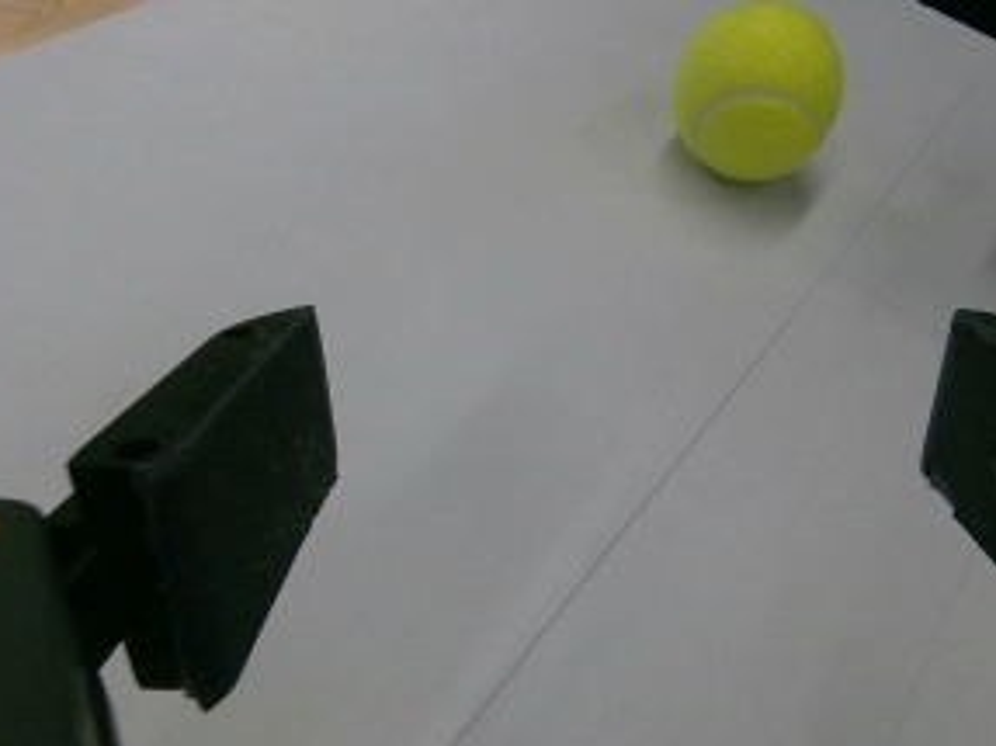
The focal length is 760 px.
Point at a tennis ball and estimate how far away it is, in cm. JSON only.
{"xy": [758, 81], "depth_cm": 27.4}
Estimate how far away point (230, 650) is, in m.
0.077
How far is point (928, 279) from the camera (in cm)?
31.0
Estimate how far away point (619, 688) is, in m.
0.197
